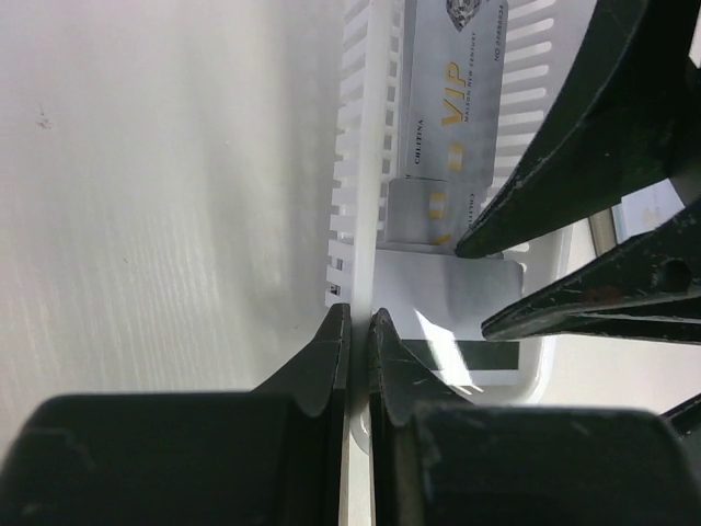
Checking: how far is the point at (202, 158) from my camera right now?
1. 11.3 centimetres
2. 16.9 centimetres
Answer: 2.
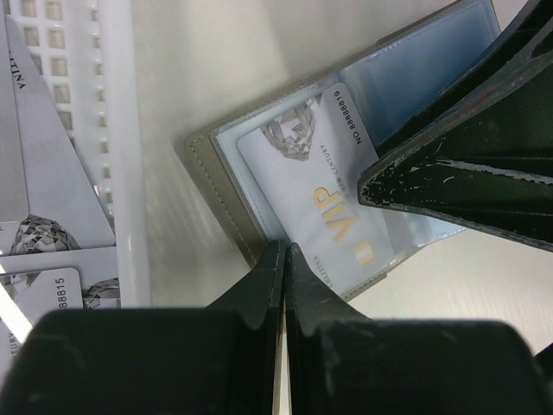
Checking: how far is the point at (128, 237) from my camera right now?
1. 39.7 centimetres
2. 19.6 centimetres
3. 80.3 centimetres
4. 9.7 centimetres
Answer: 4.
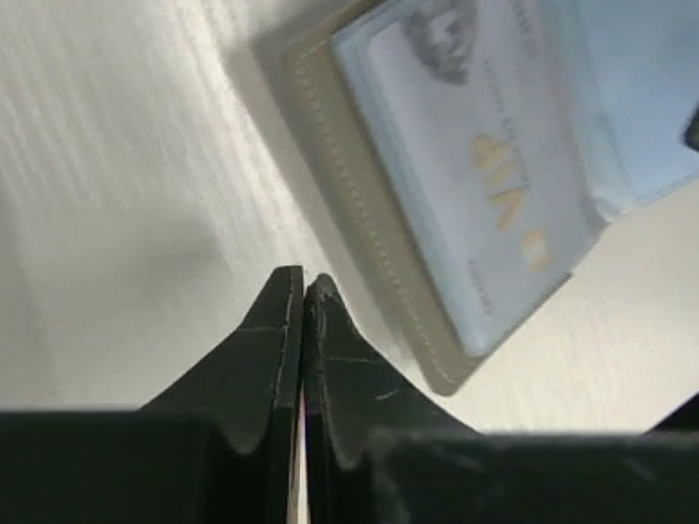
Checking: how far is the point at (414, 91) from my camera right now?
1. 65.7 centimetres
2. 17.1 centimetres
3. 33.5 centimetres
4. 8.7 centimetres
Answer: 2.
